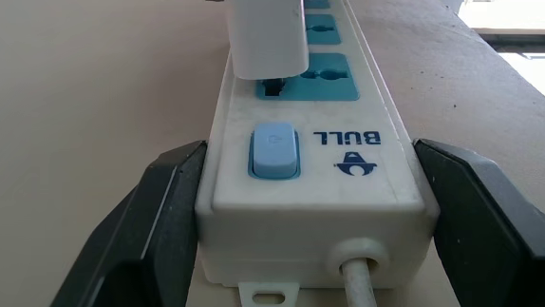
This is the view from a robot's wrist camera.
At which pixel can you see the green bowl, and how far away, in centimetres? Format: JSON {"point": null, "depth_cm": null}
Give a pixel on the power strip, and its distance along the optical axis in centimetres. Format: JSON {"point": [312, 172], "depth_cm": 9.2}
